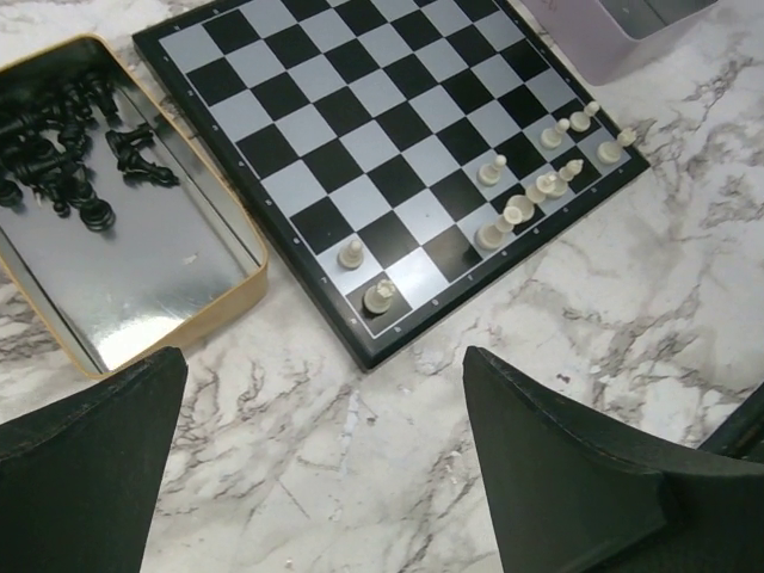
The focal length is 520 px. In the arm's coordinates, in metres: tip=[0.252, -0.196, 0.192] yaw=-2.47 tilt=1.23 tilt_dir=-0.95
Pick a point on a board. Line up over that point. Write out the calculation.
Board: pixel (355, 100)
Going straight down, the gripper lands at: (286, 423)
Offset right in the image ≈ 0.038 m
Offset up in the image ≈ 0.224 m
Image right, in the arm's axes = (cos(yaw), sin(yaw)) = (cos(-2.47), sin(-2.47)) = (-0.783, -0.622)
Image up, in the arm's axes = (-sin(yaw), cos(yaw)) = (0.622, -0.783)
Move = offset right × image right + offset up × image up = 0.038 × (-0.783, -0.622) + 0.224 × (0.622, -0.783) = (0.110, -0.199) m
Target = tip + move = (0.252, -0.196) + (0.110, -0.199) = (0.362, -0.395) m
Distance to move = √(0.110² + (-0.199)²) = 0.227 m
Already lined up (within 0.02 m)? 0.227 ≥ 0.02, so no
